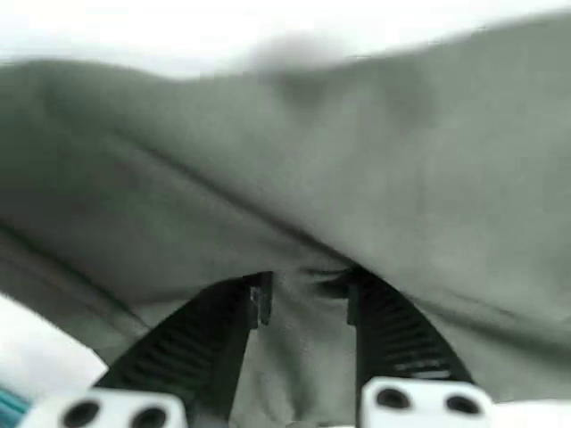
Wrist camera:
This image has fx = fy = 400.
I need the depth offset of point [327, 334] relative to point [414, 39], please. Tell me briefly.
Answer:
Looks like 1.8 inches.
I need the depth offset of point [211, 231] relative to point [110, 47], please. Tell me briefly.
Answer:
Looks like 1.0 inches.
From point [423, 271], how far is point [414, 39]? Tell me briefly.
Answer:
Approximately 2.5 inches.
